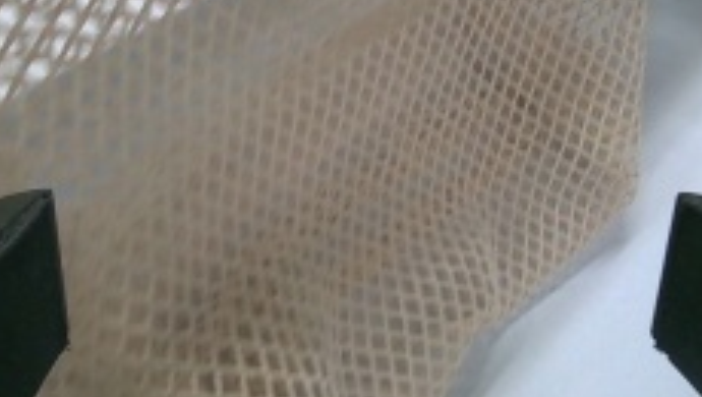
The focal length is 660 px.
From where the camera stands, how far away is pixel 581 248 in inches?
9.60

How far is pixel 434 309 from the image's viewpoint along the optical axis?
0.22 metres

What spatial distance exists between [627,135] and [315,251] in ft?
0.39

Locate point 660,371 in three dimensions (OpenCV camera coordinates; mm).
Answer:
(99, 55, 222)

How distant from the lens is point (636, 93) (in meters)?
0.24

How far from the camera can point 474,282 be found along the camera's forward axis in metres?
0.23

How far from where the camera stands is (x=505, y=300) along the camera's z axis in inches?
8.97

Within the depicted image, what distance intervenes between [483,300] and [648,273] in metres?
0.07

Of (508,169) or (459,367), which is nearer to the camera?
(459,367)

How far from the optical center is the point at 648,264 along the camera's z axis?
249mm

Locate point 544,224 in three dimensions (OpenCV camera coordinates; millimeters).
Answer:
(70, 9, 247)

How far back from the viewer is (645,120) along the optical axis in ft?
0.98

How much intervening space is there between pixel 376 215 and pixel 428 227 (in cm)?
1.9

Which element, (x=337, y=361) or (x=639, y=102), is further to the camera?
(x=639, y=102)

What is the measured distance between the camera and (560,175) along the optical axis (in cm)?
25.5
